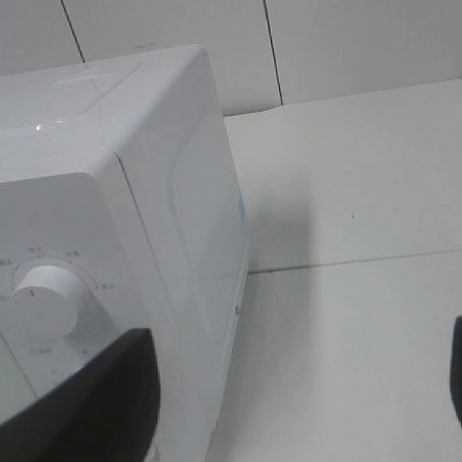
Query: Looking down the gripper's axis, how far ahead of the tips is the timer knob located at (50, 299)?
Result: About 0.139 m along the axis.
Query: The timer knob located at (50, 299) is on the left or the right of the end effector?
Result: Left, as far as I can tell.
